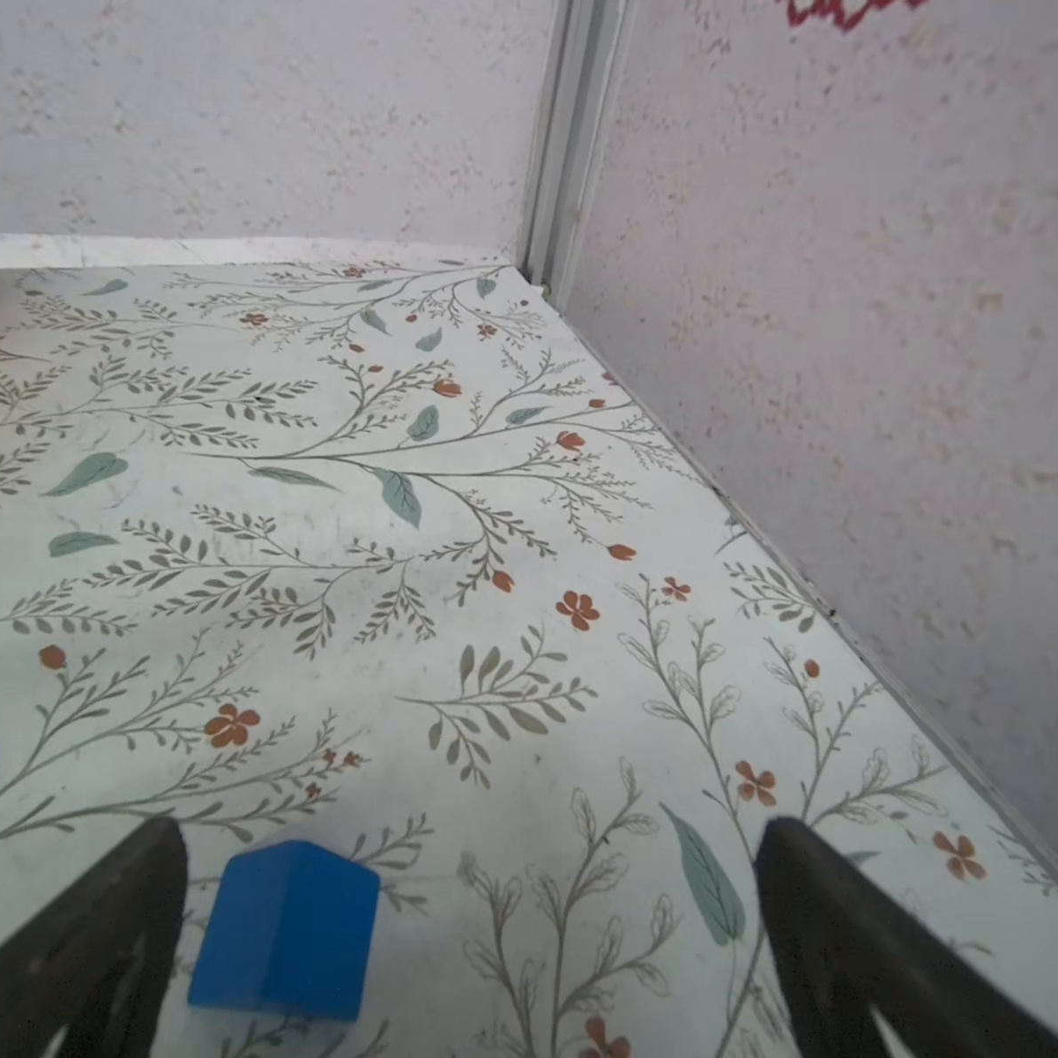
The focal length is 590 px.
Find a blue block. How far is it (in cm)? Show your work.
Location: (285, 925)
Endpoints: (210, 917), (371, 944)
Span in the image = √((371 - 210)² + (944 - 917)²) = 163 px
Real span ≈ 4.0 cm
Distance from the camera = focal length × real span / span in the image = 590 × 4.0 / 163 = 14.5 cm
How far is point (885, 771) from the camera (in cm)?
20.4
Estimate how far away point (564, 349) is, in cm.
38.1
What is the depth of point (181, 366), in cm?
31.5
